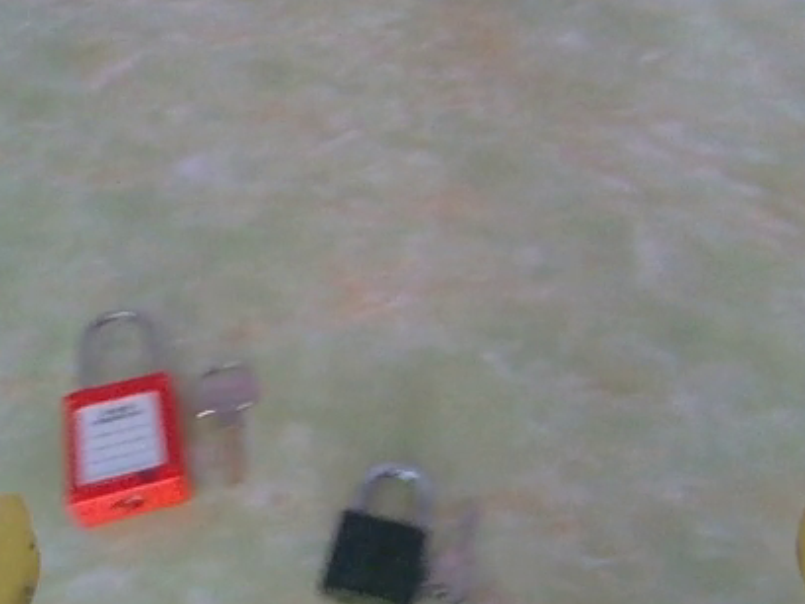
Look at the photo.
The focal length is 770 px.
Operator: Not the length, the width: how wide is the larger red padlock seen at (123, 431) (mm)? Just the number.
Robot: 40
Operator: please estimate depth for the key seen at (227, 389)
Report lengths in mm. Just the number.
Robot: 309
Operator: Quick one: depth of the black padlock seen at (377, 567) (mm)? Just the number.
Robot: 255
